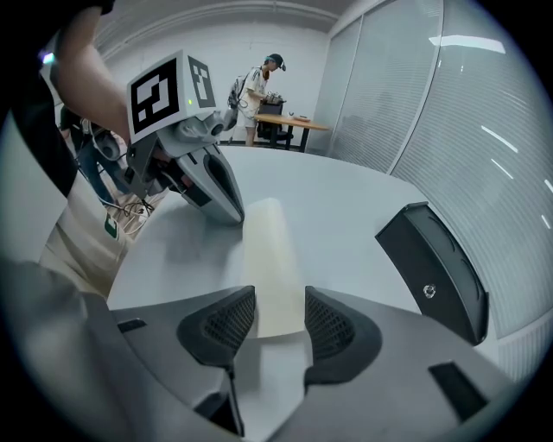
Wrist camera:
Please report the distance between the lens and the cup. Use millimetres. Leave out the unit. not found
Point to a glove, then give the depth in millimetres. not visible
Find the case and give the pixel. column 271, row 259
